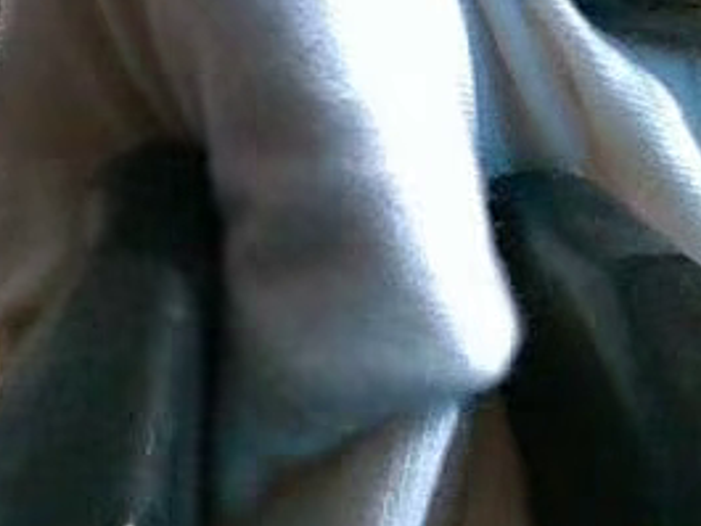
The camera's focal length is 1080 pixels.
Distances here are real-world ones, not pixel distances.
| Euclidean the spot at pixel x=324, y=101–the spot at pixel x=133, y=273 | 0.02 metres |
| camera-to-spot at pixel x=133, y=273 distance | 0.07 metres |
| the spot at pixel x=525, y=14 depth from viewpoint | 0.09 metres |
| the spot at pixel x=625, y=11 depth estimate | 0.09 metres |
